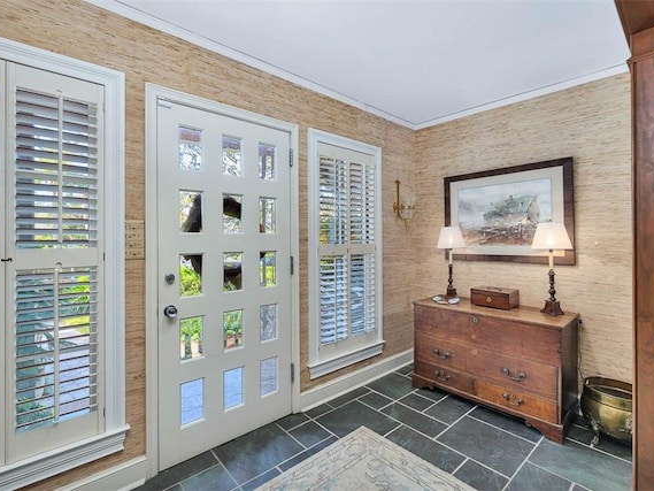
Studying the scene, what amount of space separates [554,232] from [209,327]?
2496 mm

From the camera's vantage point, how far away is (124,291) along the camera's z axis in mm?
1771

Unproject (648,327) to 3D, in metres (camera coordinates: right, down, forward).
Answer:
(1.19, 0.30, 1.27)

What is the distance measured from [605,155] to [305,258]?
2350mm

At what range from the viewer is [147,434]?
72.9 inches

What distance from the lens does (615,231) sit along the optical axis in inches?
97.2

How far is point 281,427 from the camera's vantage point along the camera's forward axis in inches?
93.0

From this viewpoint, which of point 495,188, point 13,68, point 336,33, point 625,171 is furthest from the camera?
point 495,188

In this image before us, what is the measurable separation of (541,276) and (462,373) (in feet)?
3.40

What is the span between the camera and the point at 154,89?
188cm

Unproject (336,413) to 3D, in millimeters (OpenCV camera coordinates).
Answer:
(67, 1286, 2569)

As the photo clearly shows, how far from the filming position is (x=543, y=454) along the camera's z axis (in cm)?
210

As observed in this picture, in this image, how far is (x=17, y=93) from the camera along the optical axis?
149 cm

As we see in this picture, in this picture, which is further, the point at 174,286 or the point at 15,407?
the point at 174,286

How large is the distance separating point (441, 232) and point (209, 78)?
89.5 inches

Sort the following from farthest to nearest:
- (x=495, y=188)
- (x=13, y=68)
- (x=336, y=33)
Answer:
(x=495, y=188)
(x=336, y=33)
(x=13, y=68)

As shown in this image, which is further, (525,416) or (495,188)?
(495,188)

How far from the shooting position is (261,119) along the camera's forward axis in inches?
92.1

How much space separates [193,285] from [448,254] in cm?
241

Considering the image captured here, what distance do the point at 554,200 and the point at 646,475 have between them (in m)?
1.99

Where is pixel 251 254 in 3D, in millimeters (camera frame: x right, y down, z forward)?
(-525, 64, 2295)

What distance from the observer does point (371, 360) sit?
3186 millimetres

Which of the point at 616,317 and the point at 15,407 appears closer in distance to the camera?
the point at 15,407
